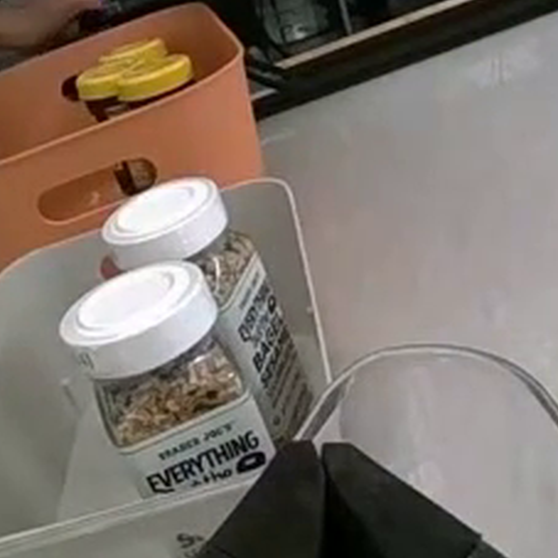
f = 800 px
The white lid at (141, 320) reaches the white-lidded jar at (178, 406) after moving, by the camera's directions, 8 millimetres to the right, 23 millimetres down and 14 millimetres forward.
Relative to the yellow lid at (141, 77), the white lid at (141, 320) in camera depth is closer.
Vertical direction in the photo, the white-lidded jar to the yellow lid at (141, 77): up.
